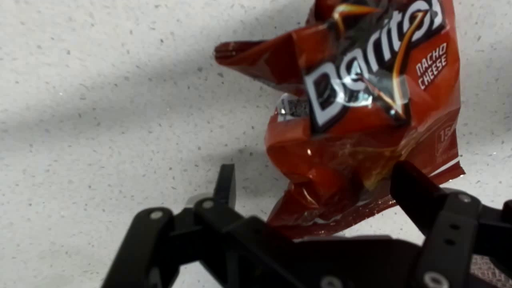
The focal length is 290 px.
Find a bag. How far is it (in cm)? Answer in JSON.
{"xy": [361, 68], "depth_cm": 10.9}
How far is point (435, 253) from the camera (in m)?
0.077
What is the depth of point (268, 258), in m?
0.079
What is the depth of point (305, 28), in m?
0.089
